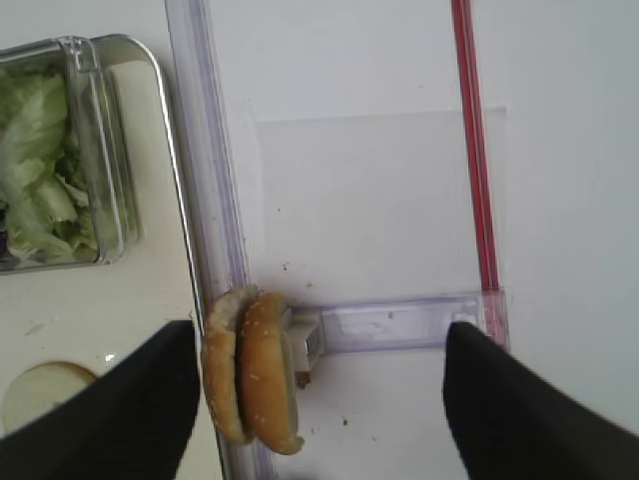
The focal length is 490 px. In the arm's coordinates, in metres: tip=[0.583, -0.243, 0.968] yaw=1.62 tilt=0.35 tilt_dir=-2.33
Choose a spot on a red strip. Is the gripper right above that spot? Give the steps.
Red strip: at (462, 22)
Where the gripper would land: (395, 237)
Offset right in the image ~ 0.034 m
Offset up in the image ~ 0.130 m
Image right, in the arm's axes = (cos(yaw), sin(yaw)) = (cos(1.62), sin(1.62)) = (-0.049, 0.999)
Image up, in the arm's axes = (-sin(yaw), cos(yaw)) = (-0.999, -0.049)
Move = offset right * image right + offset up * image up = 0.034 * (-0.049, 0.999) + 0.130 * (-0.999, -0.049) = (-0.132, 0.028) m
Target = tip + move = (0.583, -0.243) + (-0.132, 0.028) = (0.451, -0.215) m
Length of the move = sqrt((-0.132)**2 + 0.028**2) = 0.135 m
Lined up (within 0.02 m)? 0.135 >= 0.02, so no
